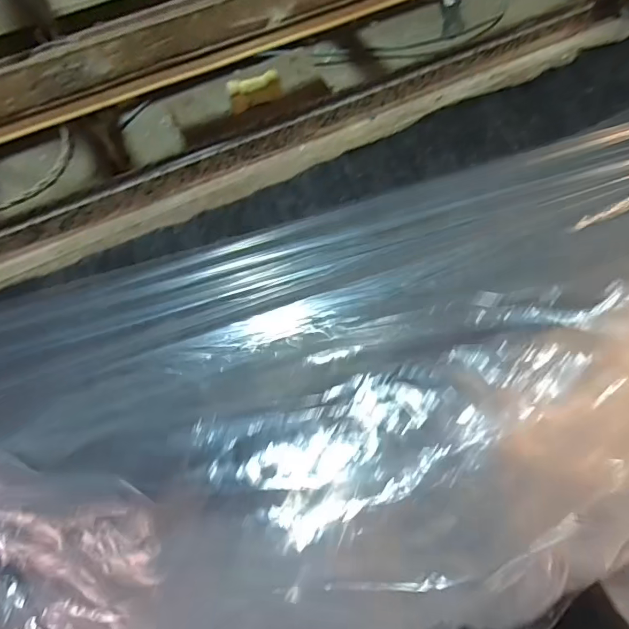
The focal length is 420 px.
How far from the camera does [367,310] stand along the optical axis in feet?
1.006

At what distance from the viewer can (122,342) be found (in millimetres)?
317

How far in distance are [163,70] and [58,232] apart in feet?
0.554

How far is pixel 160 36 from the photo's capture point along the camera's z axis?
287 millimetres

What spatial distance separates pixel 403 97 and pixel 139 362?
1.124 feet

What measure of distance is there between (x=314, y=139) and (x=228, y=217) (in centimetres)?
11.8

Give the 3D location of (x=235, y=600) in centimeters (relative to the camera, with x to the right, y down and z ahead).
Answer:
(-6.2, 22.4, 32.5)

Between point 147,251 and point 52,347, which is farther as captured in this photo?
point 147,251

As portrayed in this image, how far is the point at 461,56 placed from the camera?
39.8 centimetres

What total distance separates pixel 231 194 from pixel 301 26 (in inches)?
5.65

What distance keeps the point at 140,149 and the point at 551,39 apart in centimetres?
43.4

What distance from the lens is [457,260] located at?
1.096ft

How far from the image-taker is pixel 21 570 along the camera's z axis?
23.2cm

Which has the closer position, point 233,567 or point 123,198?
point 233,567

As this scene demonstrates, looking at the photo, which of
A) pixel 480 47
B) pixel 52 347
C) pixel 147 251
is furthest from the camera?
pixel 480 47

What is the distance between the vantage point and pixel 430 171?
14.90 inches

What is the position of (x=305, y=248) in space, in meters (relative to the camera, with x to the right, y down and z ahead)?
(-0.007, -0.054, 0.339)

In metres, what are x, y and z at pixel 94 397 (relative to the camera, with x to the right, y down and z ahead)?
(-0.159, 0.060, 0.301)

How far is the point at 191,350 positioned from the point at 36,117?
19.3 centimetres

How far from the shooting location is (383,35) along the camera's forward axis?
447 mm

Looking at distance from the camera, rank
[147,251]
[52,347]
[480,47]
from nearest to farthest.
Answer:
[52,347] < [147,251] < [480,47]

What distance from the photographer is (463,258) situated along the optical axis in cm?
33.5

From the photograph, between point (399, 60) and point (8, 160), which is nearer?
point (8, 160)
